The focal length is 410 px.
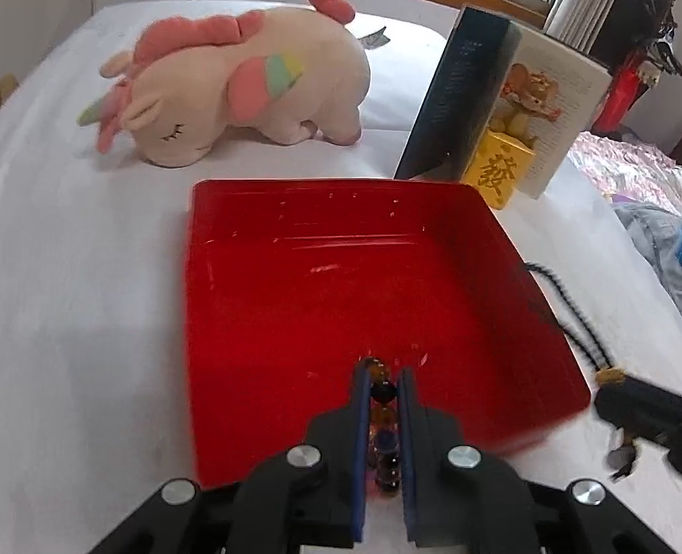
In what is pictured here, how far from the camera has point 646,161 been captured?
1703 millimetres

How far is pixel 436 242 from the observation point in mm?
394

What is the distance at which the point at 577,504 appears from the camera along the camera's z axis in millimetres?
57

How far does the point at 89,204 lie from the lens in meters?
0.342

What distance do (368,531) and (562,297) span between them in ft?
1.016

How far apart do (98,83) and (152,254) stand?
0.396 m

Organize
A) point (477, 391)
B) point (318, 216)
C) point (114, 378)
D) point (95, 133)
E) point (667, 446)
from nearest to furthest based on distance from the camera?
1. point (667, 446)
2. point (114, 378)
3. point (477, 391)
4. point (318, 216)
5. point (95, 133)

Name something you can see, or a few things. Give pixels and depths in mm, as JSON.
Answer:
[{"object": "plush unicorn", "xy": [236, 88], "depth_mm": 333}]

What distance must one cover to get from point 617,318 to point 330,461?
43.6 cm

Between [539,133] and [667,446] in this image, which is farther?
[539,133]

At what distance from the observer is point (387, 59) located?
0.739 meters

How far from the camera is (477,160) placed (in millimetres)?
434

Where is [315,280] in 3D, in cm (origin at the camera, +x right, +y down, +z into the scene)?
(-2.1, 0.3, 33.9)

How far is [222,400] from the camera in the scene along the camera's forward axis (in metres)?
0.255

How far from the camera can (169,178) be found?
385mm

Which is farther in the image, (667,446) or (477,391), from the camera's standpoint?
(477,391)

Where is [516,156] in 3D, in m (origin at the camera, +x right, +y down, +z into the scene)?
(0.199, -0.141, 0.419)

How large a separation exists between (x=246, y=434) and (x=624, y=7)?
2.610m
